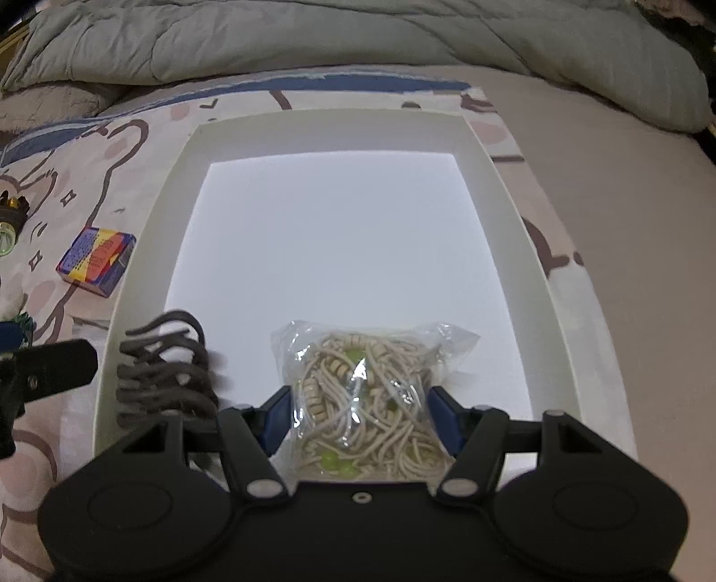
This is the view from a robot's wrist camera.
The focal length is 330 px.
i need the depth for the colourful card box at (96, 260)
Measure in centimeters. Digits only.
22.9
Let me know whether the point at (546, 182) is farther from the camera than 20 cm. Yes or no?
yes
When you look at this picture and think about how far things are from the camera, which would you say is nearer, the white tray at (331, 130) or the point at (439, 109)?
white tray at (331, 130)
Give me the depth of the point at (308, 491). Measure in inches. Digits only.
2.2
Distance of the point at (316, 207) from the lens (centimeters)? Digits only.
27.7
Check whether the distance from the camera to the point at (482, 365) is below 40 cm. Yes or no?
yes
